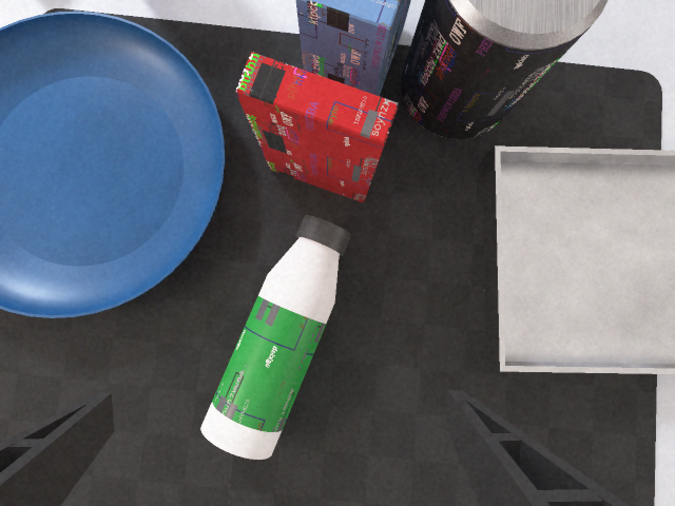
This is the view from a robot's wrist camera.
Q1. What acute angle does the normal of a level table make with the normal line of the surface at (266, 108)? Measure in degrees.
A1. 90

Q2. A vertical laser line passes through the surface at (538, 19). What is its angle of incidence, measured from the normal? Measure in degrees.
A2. 0

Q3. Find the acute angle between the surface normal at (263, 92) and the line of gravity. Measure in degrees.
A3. 1

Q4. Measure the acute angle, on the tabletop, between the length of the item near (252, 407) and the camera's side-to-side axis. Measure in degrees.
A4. 67

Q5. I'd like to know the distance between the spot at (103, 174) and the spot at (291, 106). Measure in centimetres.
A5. 17

